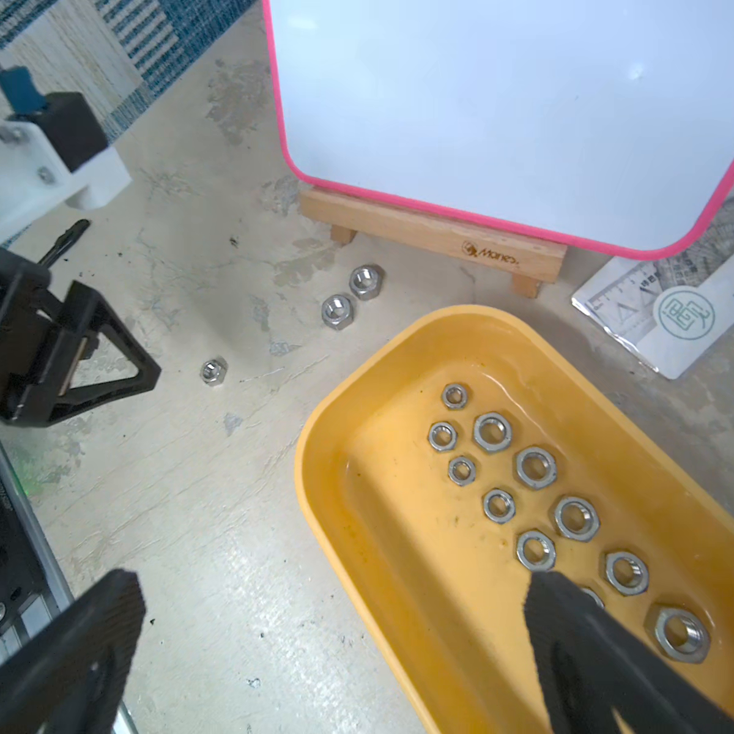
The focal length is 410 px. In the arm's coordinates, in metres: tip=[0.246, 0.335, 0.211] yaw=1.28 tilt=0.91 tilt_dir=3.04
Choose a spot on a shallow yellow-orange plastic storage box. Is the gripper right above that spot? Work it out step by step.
Shallow yellow-orange plastic storage box: at (432, 574)
Where the gripper would land: (405, 576)
Error right in the picture ~ 0.017 m
Error up in the picture ~ 0.001 m
Picture right, in the arm's axes = (cos(yaw), sin(yaw)) = (cos(1.28), sin(1.28)) = (0.287, 0.958)
Picture up, in the arm's axes = (-sin(yaw), cos(yaw)) = (-0.958, 0.287)
Move = error right * picture right + error up * picture up = 0.017 * (0.287, 0.958) + 0.001 * (-0.958, 0.287) = (0.004, 0.017) m
Goal = tip + move = (0.246, 0.335) + (0.004, 0.017) = (0.250, 0.352) m
Length of the move = sqrt(0.004**2 + 0.017**2) = 0.017 m
Lined up (within 0.02 m)? 0.017 < 0.02, so yes
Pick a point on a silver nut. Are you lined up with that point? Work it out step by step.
Silver nut: at (366, 279)
Where the gripper would land: (405, 576)
Error right in the picture ~ -0.018 m
Error up in the picture ~ 0.216 m
Picture right, in the arm's axes = (cos(yaw), sin(yaw)) = (cos(1.28), sin(1.28)) = (0.287, 0.958)
Picture up, in the arm's axes = (-sin(yaw), cos(yaw)) = (-0.958, 0.287)
Move = error right * picture right + error up * picture up = -0.018 * (0.287, 0.958) + 0.216 * (-0.958, 0.287) = (-0.212, 0.045) m
Goal = tip + move = (0.246, 0.335) + (-0.212, 0.045) = (0.034, 0.380) m
Length of the move = sqrt((-0.212)**2 + 0.045**2) = 0.217 m
Lined up (within 0.02 m)? 0.217 >= 0.02, so no
